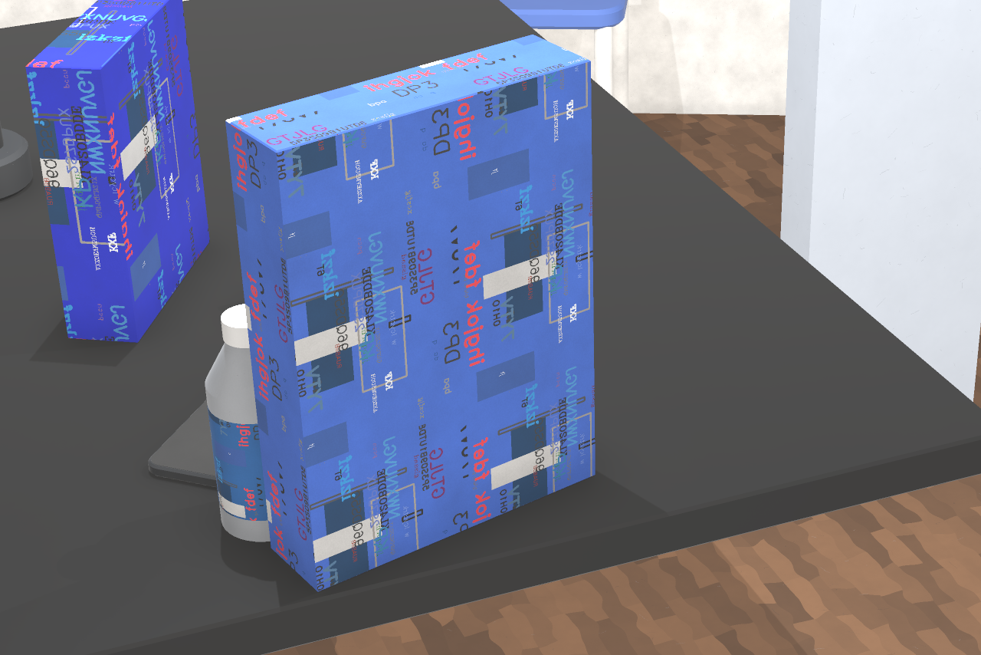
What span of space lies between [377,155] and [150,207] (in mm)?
413

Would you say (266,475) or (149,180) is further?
(149,180)

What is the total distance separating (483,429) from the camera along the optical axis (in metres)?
1.144

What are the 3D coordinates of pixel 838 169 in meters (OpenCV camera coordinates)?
(0.428, -0.194, 2.406)

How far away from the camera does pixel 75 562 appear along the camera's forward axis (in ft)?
3.780

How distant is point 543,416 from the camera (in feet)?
3.835

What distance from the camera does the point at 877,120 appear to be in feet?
7.854

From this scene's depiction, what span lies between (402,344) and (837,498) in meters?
0.312

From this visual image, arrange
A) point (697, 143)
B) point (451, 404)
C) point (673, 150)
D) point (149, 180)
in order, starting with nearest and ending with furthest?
point (451, 404) → point (149, 180) → point (673, 150) → point (697, 143)

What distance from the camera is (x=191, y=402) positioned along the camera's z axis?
4.301 feet

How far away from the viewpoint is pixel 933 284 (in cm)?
254.1

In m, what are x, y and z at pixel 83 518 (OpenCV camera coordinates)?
(-0.248, 0.116, 1.193)

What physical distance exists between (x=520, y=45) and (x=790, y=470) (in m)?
0.318

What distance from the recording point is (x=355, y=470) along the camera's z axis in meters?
1.099

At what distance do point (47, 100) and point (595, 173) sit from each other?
493mm

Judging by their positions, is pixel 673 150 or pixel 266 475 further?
pixel 673 150

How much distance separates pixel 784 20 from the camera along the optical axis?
3.593 meters

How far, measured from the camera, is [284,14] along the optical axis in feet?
6.521

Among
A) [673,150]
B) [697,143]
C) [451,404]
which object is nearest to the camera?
[451,404]

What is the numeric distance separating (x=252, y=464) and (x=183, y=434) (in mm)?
135

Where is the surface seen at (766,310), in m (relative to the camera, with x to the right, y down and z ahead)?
(0.197, -0.012, 1.397)

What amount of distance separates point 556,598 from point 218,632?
1312 millimetres
